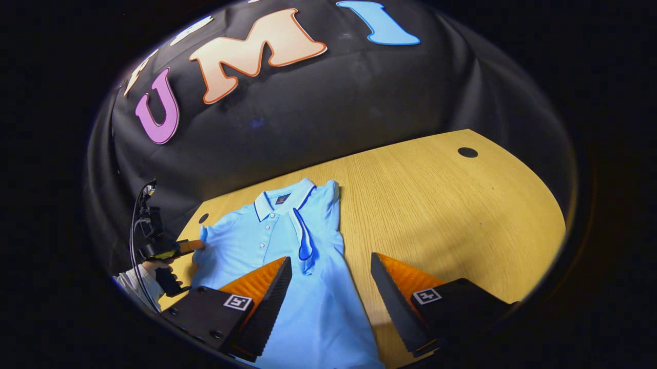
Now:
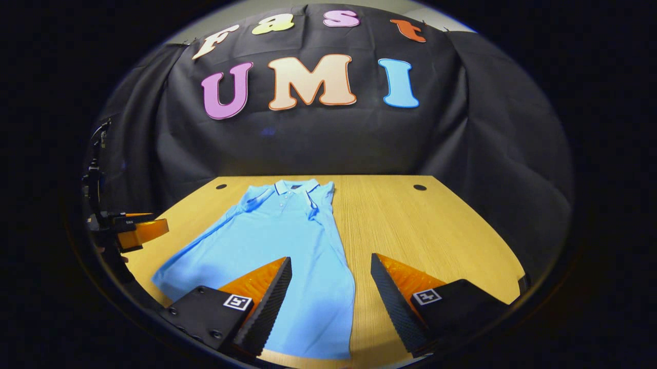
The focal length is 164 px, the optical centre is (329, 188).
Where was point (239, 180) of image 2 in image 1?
[221, 202]
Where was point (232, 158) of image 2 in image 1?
[202, 179]
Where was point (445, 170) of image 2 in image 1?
[480, 118]
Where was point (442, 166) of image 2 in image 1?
[475, 113]
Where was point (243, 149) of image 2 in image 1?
[206, 165]
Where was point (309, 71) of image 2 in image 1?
[241, 40]
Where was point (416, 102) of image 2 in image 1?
[414, 39]
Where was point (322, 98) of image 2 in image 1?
[273, 61]
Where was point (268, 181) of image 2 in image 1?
[251, 196]
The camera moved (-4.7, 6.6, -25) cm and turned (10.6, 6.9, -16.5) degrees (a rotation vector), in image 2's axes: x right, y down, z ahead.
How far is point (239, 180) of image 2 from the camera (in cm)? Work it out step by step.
Same point in image 1: (221, 202)
Lens distortion: too large to triangulate
Depth by eye: about 70.8 cm
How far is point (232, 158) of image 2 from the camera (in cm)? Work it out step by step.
Same point in image 1: (202, 179)
Lens distortion: too large to triangulate
Depth by eye: about 67.9 cm
